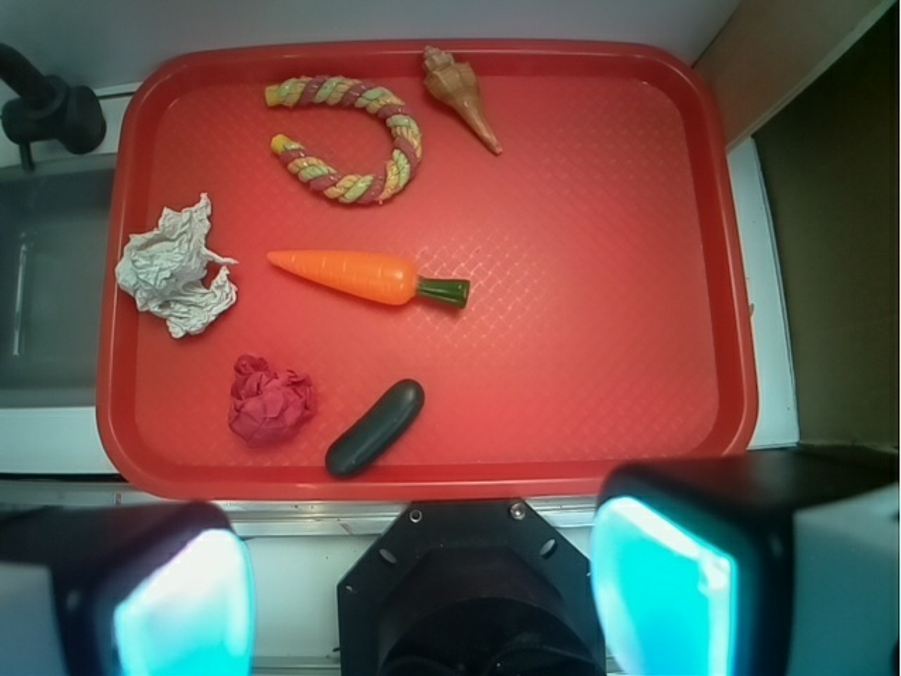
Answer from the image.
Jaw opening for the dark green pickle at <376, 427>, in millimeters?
23 millimeters.

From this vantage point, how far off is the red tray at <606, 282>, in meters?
0.294 meters.

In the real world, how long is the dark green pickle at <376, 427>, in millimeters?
72 millimeters.

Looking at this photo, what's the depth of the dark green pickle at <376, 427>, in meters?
0.262 meters.

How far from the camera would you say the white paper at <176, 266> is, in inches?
10.2 inches.

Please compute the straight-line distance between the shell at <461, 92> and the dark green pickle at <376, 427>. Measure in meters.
0.219 meters.

